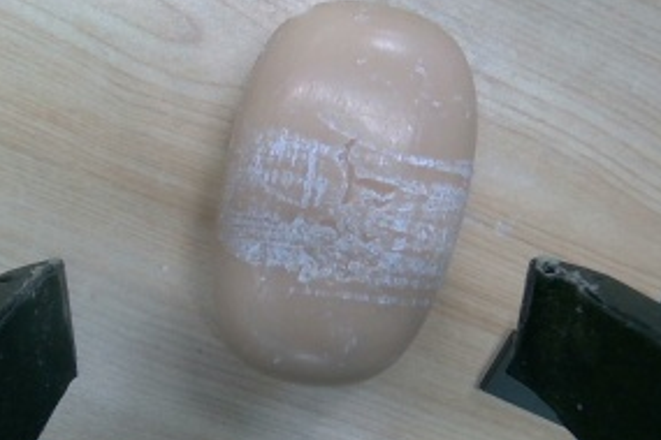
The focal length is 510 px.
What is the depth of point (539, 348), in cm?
8.6
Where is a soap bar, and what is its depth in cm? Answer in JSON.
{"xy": [349, 191], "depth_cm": 11.0}
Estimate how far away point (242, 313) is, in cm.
11.9
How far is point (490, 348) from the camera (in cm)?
14.9
